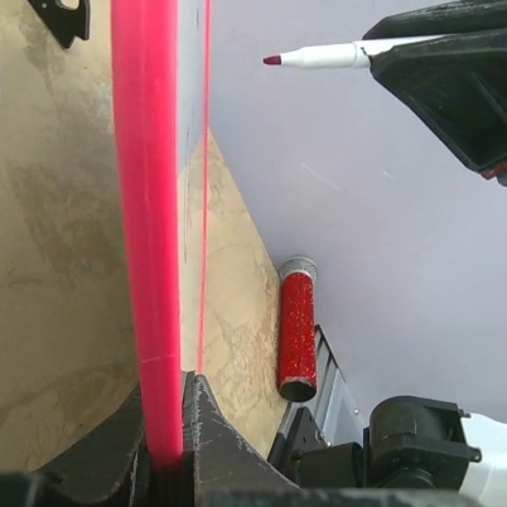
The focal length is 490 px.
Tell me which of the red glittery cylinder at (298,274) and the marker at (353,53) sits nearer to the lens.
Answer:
marker
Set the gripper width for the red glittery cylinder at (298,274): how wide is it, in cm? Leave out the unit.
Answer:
4.0
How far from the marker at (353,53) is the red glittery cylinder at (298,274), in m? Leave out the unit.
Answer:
0.462
